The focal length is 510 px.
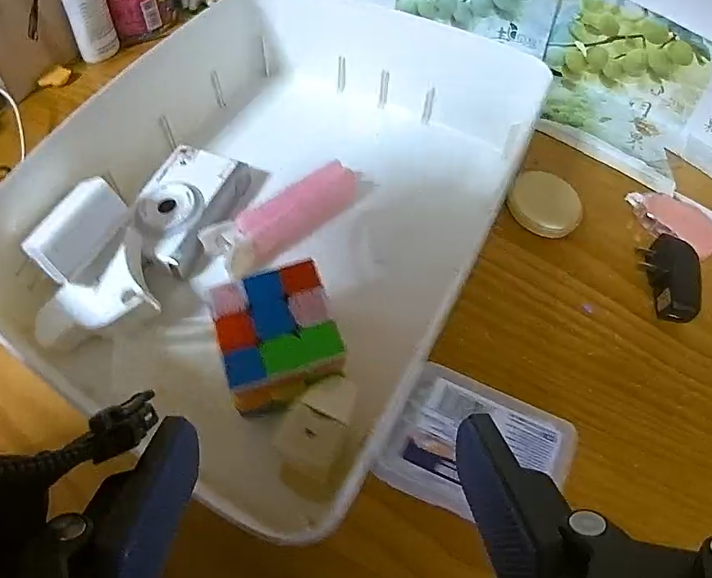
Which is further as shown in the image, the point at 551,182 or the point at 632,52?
the point at 632,52

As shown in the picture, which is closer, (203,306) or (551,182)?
(203,306)

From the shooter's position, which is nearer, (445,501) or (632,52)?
(445,501)

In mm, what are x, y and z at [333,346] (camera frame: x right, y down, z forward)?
(-10, 25, 217)

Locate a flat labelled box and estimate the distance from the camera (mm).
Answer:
(530, 439), 220 mm

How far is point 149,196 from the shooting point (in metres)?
0.30

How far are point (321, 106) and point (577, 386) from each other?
0.903 ft

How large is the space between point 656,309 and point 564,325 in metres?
0.07

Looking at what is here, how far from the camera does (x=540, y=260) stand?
31.3cm

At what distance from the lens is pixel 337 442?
7.51 inches

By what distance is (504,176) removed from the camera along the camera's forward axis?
23.3cm

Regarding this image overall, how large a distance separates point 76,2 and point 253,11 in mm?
187

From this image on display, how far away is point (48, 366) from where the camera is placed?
257 millimetres

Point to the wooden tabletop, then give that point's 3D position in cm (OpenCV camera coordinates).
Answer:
(690, 370), at (21.9, 5.2, 27.5)

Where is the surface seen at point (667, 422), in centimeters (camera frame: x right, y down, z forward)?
(19.0, 8.0, 25.7)

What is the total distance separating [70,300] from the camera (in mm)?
256

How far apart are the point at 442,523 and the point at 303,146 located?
26.7 centimetres

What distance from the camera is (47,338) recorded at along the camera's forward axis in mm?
251

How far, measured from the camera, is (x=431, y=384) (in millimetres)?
236
